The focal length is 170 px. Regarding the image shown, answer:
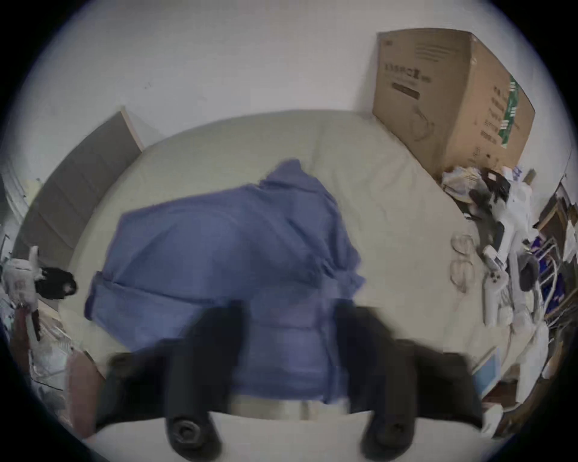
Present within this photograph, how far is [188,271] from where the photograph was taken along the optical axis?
265 mm

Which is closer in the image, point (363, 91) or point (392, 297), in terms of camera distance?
point (392, 297)

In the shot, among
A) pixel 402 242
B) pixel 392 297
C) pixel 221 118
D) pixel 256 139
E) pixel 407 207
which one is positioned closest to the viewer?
pixel 392 297

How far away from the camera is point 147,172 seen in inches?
21.67

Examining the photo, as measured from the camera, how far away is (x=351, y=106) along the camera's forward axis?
2.377ft

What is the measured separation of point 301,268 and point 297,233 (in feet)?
0.18

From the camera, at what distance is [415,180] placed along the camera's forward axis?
382 millimetres

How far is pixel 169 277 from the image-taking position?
255 millimetres

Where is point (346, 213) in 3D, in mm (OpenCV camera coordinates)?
(115, -36, 325)

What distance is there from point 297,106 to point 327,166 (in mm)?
592

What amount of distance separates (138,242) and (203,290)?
0.789 ft

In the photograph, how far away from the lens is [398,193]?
35.2 centimetres

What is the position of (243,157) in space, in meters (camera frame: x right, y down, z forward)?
(-0.137, -0.226, 0.479)

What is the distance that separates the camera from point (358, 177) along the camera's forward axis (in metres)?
0.39

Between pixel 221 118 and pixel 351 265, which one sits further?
pixel 221 118

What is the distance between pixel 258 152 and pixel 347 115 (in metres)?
0.55

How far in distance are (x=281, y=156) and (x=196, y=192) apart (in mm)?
255

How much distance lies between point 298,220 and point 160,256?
0.964ft

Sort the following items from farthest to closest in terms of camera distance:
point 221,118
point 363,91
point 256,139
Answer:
1. point 221,118
2. point 363,91
3. point 256,139

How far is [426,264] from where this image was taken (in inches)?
9.77

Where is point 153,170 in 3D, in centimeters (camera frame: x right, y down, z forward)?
(-58.1, -26.3, 54.9)

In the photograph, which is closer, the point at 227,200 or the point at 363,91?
the point at 227,200

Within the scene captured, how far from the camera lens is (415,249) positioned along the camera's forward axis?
26.8 cm
